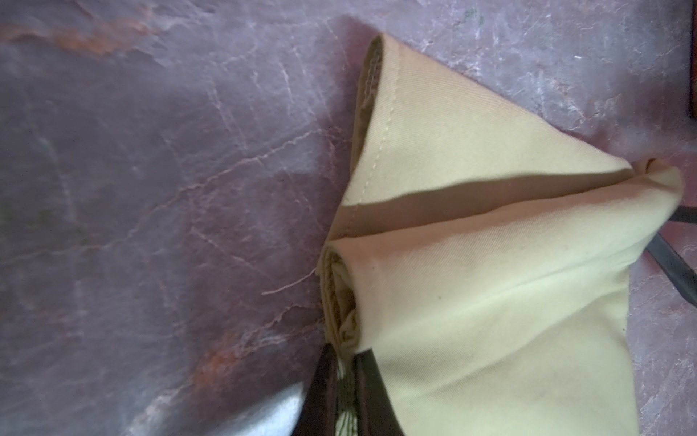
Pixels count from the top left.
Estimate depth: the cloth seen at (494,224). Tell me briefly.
It's roughly 91 millimetres from the lens.
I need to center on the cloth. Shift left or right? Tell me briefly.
Right for the cloth.
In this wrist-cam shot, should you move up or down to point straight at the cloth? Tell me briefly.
Nudge it up.
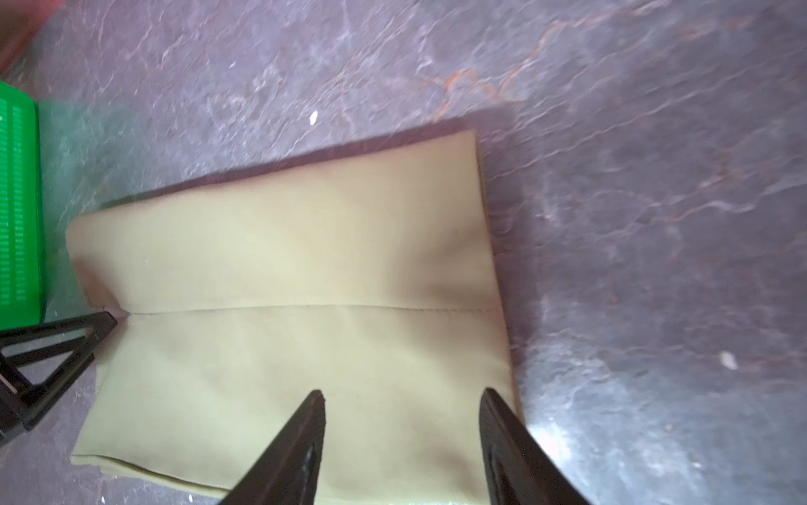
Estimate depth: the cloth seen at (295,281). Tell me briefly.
It's roughly 175 millimetres from the lens.
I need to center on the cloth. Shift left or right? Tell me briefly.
Left for the cloth.
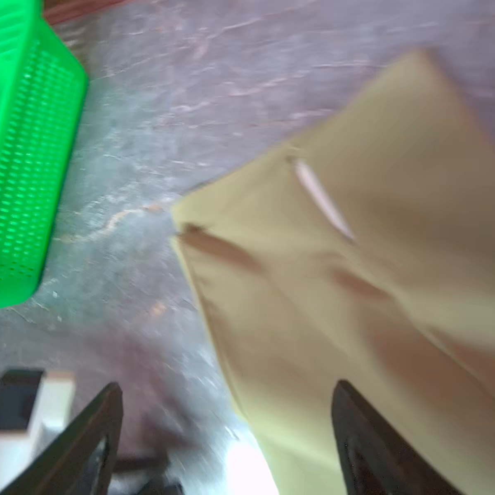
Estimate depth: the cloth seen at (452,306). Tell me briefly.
It's roughly 177 millimetres from the lens.
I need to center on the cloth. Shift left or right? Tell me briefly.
Right for the cloth.
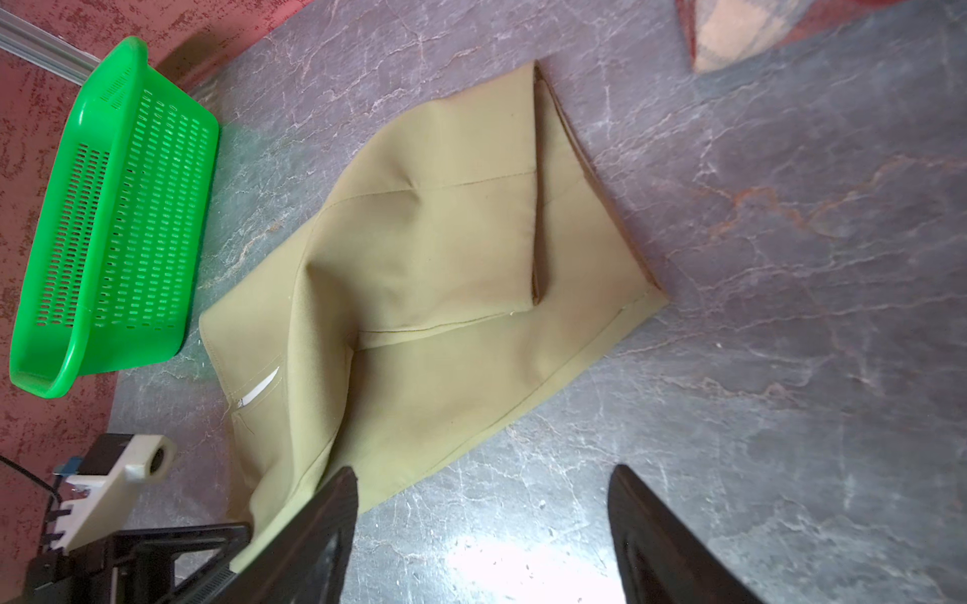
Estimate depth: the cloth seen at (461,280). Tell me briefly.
It's roughly 214 millimetres from the lens.
